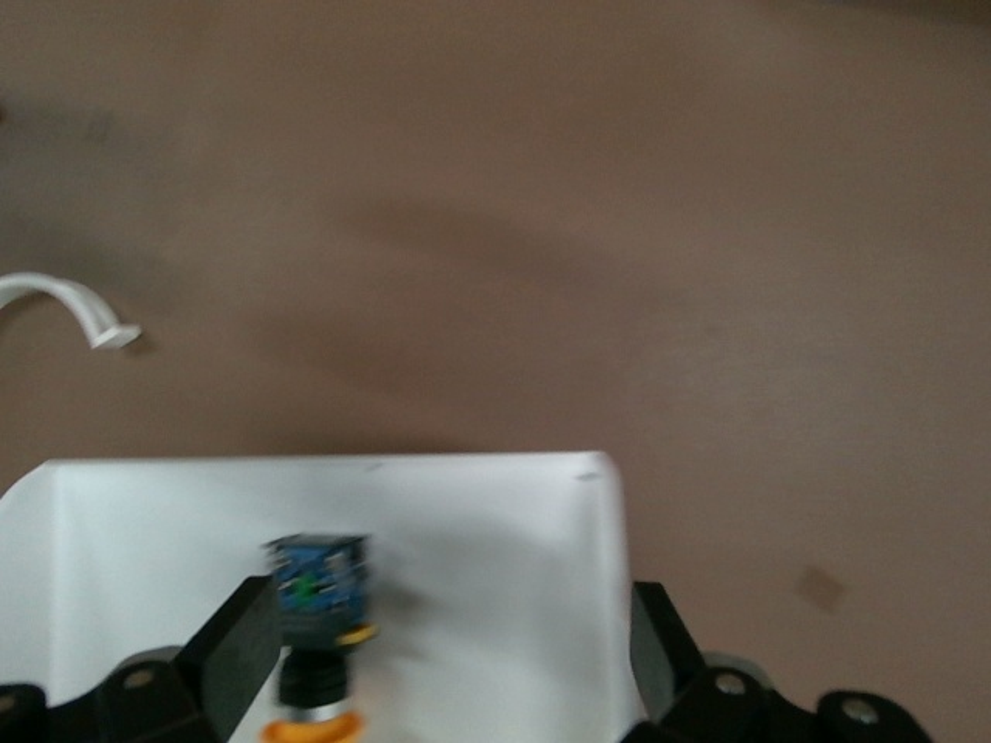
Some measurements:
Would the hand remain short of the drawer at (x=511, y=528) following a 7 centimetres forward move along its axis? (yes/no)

Yes.

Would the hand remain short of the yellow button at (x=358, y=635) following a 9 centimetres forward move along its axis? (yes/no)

No.

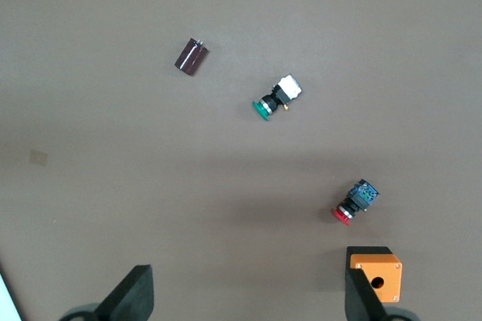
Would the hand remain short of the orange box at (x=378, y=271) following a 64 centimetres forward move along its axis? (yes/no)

No.

